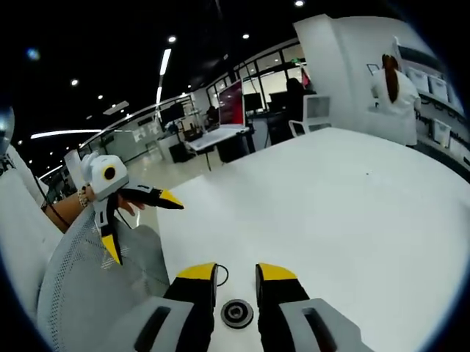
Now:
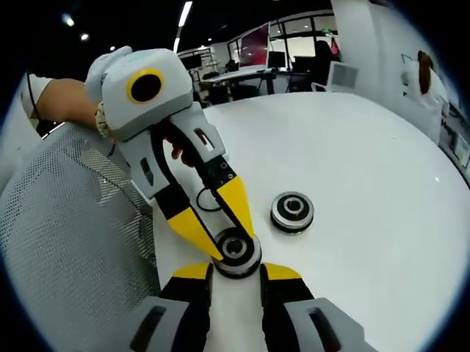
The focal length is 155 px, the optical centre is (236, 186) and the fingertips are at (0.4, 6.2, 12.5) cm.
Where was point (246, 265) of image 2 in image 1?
[244, 320]
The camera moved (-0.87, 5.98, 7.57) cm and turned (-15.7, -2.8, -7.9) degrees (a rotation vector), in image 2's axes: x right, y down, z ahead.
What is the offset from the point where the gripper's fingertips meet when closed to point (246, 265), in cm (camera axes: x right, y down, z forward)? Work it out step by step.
Match in image 1: (244, 320)
Lens distortion: too large to triangulate
Depth: about 10.8 cm
Right of the camera: about 0.7 cm
Down from the camera: about 6.1 cm
Offset = (right, down, depth) - fingertips = (0.7, 6.1, 10.8) - (0.4, 6.2, 12.5) = (0.3, -0.1, -1.7) cm
Would closing now pinch that exact spot? yes
